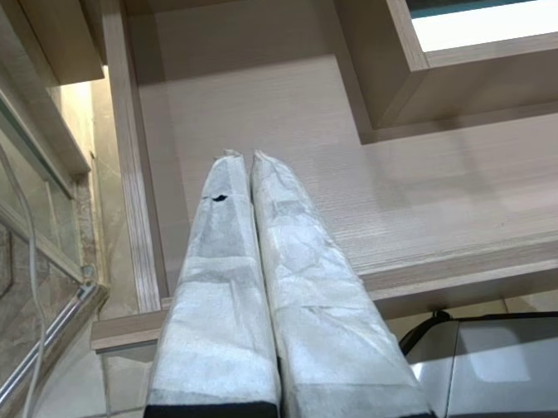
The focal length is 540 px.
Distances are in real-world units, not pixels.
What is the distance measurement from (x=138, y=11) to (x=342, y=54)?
247 mm

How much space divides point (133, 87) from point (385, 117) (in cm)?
26.4

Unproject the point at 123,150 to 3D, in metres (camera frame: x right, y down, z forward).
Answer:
(-0.129, -0.048, 0.425)

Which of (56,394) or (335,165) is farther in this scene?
(56,394)

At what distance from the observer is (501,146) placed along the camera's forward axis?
2.026ft

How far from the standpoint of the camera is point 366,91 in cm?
60.4

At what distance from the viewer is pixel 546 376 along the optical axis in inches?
21.76

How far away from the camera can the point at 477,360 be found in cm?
54.9

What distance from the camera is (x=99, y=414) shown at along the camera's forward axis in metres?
0.702

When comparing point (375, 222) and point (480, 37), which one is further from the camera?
point (480, 37)

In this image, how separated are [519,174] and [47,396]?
64.6 cm

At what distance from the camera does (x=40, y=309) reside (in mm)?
687

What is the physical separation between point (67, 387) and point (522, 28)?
29.91 inches

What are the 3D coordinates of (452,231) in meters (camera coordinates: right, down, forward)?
(0.172, 0.023, 0.577)

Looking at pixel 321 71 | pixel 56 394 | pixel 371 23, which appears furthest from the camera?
pixel 56 394

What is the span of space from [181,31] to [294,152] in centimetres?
20.4

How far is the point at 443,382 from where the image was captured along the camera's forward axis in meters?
0.540

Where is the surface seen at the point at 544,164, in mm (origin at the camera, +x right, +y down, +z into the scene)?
(278, -48, 616)

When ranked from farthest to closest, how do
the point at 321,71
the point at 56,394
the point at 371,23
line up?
the point at 56,394
the point at 321,71
the point at 371,23

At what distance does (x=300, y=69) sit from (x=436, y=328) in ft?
1.026

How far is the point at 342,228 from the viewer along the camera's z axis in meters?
0.554

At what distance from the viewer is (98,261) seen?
745mm

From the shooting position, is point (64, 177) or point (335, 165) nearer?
point (335, 165)
